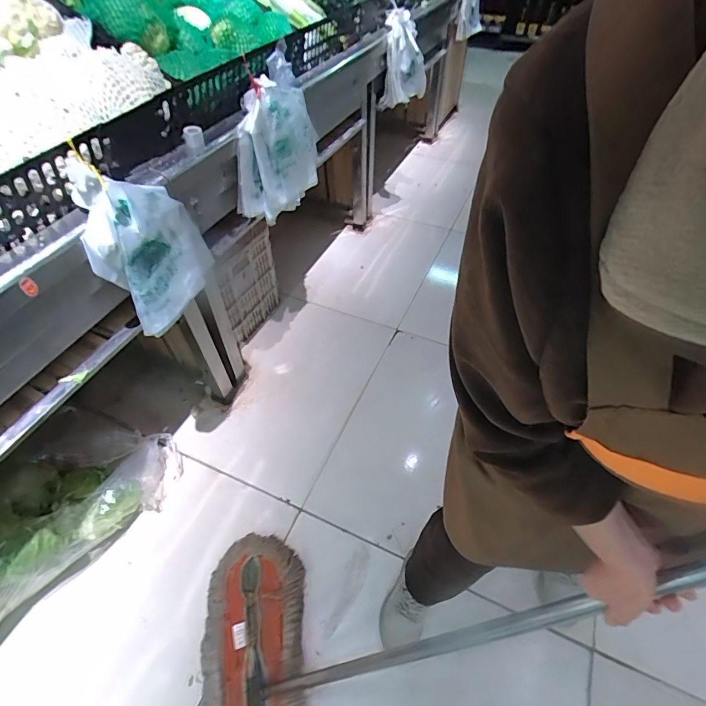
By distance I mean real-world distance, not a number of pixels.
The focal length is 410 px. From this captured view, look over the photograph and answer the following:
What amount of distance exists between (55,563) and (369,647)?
80.7 cm

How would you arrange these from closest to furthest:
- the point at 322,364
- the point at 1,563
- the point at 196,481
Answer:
the point at 1,563
the point at 196,481
the point at 322,364

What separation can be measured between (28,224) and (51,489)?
80.7 cm

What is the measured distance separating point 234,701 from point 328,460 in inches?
26.13

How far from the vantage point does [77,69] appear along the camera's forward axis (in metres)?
0.693

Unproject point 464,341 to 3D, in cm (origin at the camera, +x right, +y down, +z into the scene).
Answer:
(7.9, -0.8, 28.9)

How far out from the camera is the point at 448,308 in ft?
6.449

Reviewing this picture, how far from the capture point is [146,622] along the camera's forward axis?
1.077 meters

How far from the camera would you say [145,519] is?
48.99 inches

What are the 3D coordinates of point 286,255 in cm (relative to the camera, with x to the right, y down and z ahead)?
(-33.9, -49.4, 208.3)

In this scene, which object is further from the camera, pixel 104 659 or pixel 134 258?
pixel 104 659

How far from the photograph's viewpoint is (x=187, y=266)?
0.915 m

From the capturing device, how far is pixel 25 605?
107.8cm

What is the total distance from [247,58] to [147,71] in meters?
0.416

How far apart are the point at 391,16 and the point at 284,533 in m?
2.309

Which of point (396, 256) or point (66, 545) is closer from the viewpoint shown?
point (66, 545)

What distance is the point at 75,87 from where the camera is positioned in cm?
68.6

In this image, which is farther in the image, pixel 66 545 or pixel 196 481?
pixel 196 481

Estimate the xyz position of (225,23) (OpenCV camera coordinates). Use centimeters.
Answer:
(-32.9, -85.0, 105.7)

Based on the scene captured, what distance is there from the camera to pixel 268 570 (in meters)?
1.108

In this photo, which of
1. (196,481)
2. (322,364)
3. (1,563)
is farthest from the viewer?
(322,364)

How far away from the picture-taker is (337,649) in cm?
101.5

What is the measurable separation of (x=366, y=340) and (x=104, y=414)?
1.061 m
